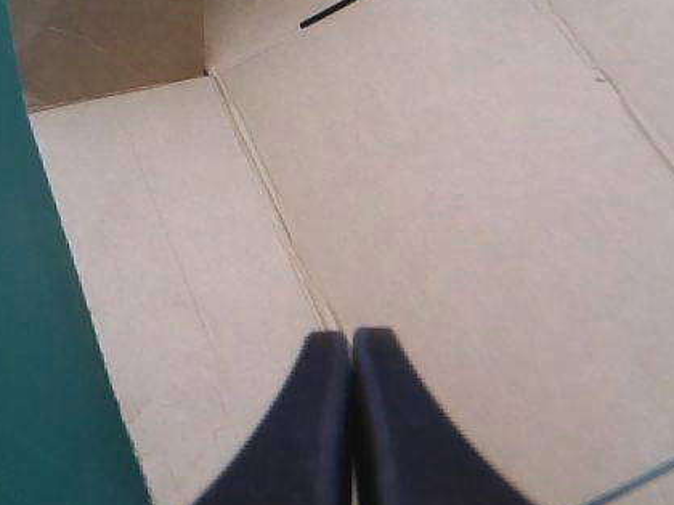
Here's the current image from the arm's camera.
Tell me the distance from the camera to point (0, 119). Answer in millimetres. Tell me briefly.

476 mm or so.

Calculate the distance from point (389, 424) to point (0, 119). Answer in millimetres. Tell me briefly.

Straight line: 449 mm.

point (389, 424) further than 58 mm from cam
Yes or no?

yes

Going by depth from the camera, is point (625, 242) the nearer one relative to point (225, 28)? Yes or no?

yes

